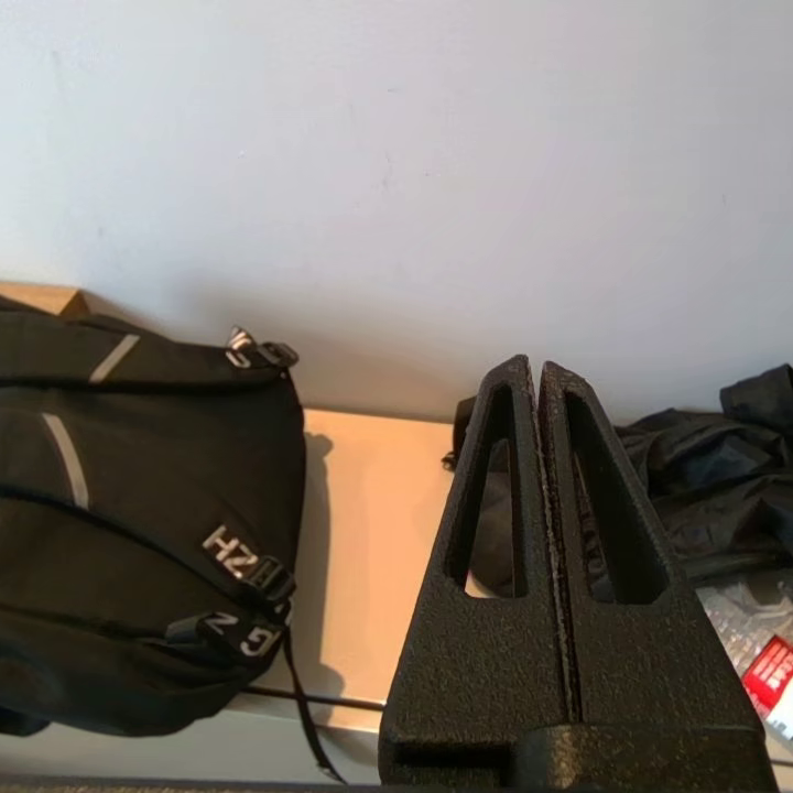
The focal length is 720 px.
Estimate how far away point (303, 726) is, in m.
0.616
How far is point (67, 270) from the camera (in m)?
0.764
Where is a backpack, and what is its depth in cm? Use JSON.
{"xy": [25, 495], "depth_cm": 48.6}
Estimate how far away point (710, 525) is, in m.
0.620
